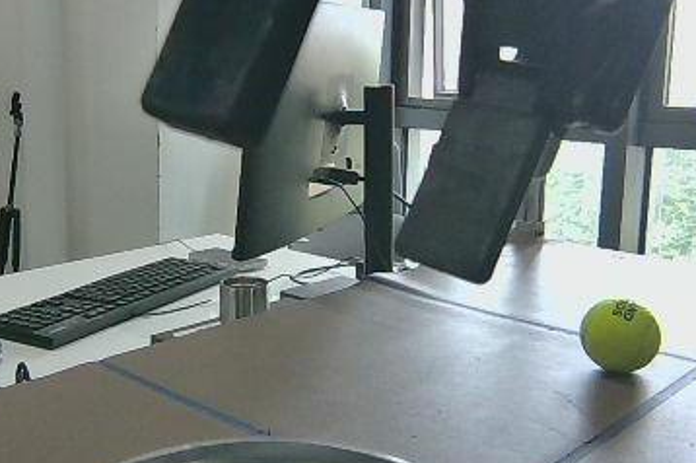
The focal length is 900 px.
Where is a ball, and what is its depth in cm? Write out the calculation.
Position in the image: (619, 327)
Opposite edges: (620, 300), (620, 372)
Span in the image = 372 - 300 = 72 px
Actual span ≈ 6.3 cm
Distance from the camera = focal length × actual span / span in the image = 900 × 6.3 / 72 = 78.8 cm
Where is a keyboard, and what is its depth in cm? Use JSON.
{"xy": [65, 318], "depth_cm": 124.7}
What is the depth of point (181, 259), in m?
1.60
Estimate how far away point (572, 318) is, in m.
0.97
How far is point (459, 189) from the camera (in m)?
0.23
